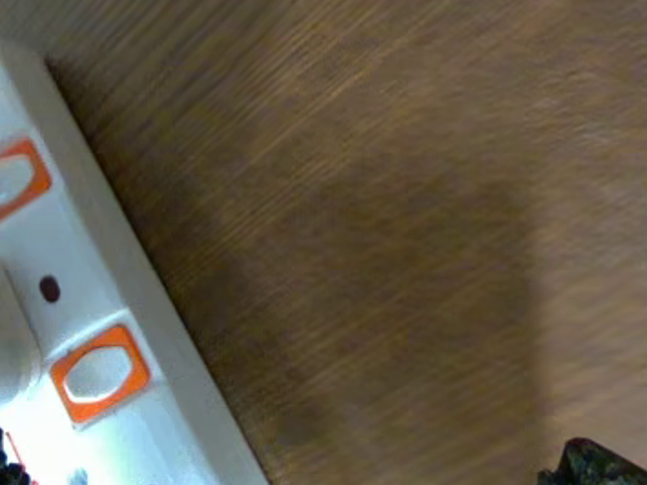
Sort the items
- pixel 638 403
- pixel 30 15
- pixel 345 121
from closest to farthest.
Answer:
1. pixel 638 403
2. pixel 345 121
3. pixel 30 15

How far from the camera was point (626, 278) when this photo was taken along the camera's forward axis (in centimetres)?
11.8

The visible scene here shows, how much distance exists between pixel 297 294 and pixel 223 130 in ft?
0.15

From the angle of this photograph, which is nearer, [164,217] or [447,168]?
[447,168]

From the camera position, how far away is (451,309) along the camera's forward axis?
0.13 m

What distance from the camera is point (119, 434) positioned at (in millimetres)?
131

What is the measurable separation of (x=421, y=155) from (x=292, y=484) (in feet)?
0.28

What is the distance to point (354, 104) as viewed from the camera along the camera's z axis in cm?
13.7

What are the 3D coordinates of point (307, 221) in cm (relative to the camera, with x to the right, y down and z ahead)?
(-0.4, -0.5, 14.1)

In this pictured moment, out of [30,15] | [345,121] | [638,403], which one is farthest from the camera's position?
[30,15]

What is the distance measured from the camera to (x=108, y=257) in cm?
13.8

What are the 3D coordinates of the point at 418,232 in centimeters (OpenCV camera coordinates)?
(2.1, -0.2, 13.2)

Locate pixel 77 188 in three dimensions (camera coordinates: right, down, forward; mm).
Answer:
(-61, -13, 143)

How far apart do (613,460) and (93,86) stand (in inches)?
5.95

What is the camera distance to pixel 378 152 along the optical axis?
13.5 centimetres

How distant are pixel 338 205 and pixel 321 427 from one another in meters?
0.05

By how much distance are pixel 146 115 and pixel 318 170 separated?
0.171 ft

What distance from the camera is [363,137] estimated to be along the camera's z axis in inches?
5.35

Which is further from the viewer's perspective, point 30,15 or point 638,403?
point 30,15

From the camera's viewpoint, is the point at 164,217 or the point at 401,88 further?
the point at 164,217

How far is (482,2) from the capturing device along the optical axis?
0.416 feet

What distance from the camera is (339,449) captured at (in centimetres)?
13.9
